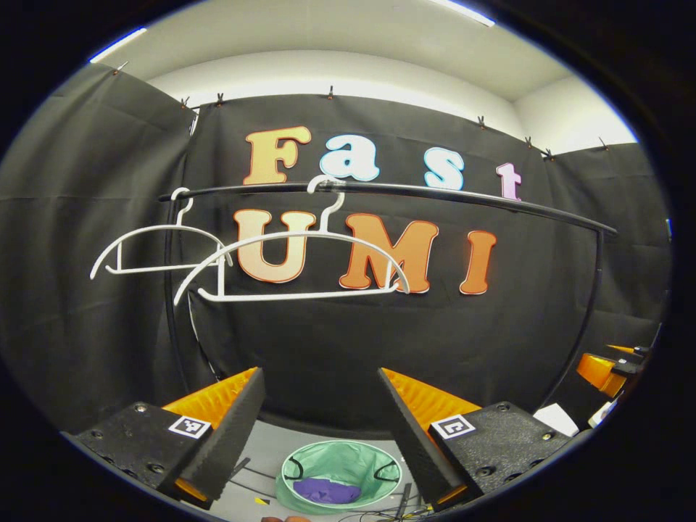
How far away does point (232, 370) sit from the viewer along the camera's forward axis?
1000 mm

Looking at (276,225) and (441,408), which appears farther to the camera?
(276,225)

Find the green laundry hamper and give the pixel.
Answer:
[341, 475]

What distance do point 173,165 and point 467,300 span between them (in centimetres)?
154.3

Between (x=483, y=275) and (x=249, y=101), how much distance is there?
58.59 inches

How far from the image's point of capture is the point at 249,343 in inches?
38.01

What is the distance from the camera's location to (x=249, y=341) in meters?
0.96

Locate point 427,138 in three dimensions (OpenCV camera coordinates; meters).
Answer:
(0.379, -0.633, 0.878)

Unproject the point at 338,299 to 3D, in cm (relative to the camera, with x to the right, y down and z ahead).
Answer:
(-3.5, 17.7, 93.4)

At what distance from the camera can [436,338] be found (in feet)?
3.18

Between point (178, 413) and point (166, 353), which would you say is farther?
point (166, 353)

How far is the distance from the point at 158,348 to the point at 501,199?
1.26m

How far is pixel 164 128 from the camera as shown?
2.061 ft

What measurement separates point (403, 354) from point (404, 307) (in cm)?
27.3

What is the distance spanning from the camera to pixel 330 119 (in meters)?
0.86

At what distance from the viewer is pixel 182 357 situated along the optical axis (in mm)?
808

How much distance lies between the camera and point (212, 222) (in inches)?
34.32

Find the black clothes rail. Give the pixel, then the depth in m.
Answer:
[440, 194], 0.342 m

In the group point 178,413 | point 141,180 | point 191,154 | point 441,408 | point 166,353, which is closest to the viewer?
point 178,413
